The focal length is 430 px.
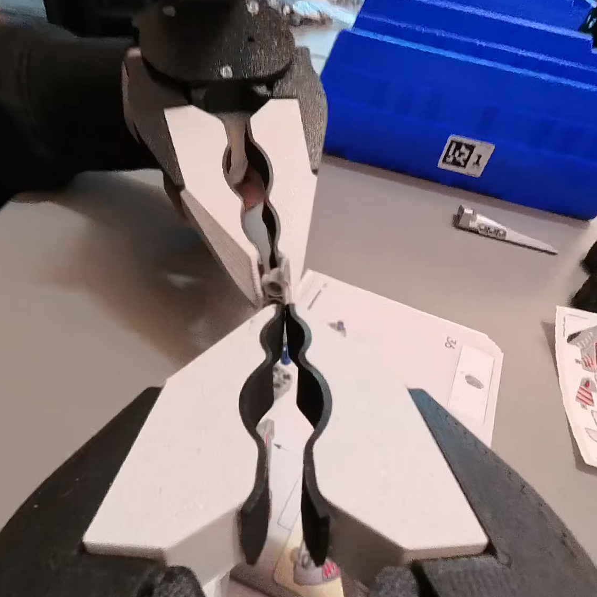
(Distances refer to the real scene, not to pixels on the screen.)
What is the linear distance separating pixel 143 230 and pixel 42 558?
268 millimetres

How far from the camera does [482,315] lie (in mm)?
294

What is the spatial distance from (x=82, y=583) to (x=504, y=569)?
0.059m

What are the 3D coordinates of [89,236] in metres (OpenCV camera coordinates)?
(-0.140, -0.040, 0.286)

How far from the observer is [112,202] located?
1.045 feet

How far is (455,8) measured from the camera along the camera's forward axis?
50.9cm

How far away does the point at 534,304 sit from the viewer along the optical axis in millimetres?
313

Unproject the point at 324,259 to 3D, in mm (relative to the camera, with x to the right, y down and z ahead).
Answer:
(17, -27, 311)

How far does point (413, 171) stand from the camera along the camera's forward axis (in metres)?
0.428

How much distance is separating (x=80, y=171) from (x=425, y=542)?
1.110 ft

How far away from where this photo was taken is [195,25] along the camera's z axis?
0.701ft

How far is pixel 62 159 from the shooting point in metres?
0.302

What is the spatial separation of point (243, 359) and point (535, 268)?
319 millimetres

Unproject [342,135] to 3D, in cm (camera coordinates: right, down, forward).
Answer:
(3.9, -14.9, 41.9)

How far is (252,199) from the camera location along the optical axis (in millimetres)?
262

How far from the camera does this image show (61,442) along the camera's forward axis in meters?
0.180

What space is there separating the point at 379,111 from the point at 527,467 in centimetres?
31.1
